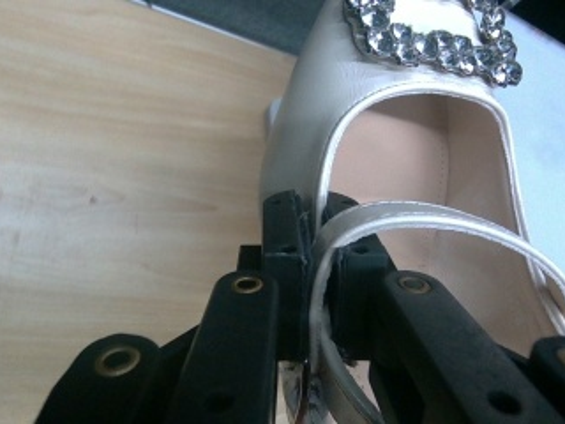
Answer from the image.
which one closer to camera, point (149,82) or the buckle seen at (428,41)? The buckle seen at (428,41)
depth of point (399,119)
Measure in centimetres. About 16.6 cm
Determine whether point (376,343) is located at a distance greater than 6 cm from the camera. Yes
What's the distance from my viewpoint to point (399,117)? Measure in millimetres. About 166 mm
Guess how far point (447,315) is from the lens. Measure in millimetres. About 65 mm
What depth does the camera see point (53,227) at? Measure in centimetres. About 24.9 cm
